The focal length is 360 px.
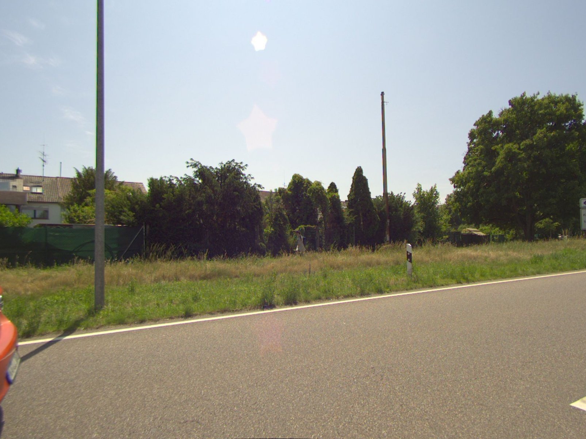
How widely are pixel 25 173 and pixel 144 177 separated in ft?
134

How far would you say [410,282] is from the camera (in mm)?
9091

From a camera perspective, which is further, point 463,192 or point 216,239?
point 463,192

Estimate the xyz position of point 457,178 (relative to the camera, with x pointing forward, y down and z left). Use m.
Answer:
(40.98, -4.34, -18.29)

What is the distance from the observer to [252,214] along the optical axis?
19.0 metres

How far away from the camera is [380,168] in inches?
960

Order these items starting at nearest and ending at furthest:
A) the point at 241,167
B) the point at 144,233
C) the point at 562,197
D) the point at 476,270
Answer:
1. the point at 476,270
2. the point at 144,233
3. the point at 241,167
4. the point at 562,197

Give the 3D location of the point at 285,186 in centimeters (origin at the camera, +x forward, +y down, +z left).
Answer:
(2321, -204, 54)

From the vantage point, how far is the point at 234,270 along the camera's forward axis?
10.6 meters

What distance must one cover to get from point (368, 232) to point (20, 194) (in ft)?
131

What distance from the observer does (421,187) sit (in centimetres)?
2949

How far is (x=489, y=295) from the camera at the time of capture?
7871 mm

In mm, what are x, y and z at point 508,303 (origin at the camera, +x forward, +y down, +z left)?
(7038, 1544, -4097)

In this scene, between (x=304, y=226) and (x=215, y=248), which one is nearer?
(x=215, y=248)

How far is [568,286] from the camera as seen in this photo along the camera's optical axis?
9.11m

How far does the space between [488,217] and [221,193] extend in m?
37.9

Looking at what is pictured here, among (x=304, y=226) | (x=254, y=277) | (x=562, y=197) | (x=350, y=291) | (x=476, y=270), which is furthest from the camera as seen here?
(x=562, y=197)

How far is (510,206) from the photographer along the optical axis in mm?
40664

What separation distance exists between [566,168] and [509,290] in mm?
37616

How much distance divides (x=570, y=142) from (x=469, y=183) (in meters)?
12.1

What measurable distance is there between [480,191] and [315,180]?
23.8 m

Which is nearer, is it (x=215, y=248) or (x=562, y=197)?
(x=215, y=248)

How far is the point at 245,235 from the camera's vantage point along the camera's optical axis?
19277 millimetres
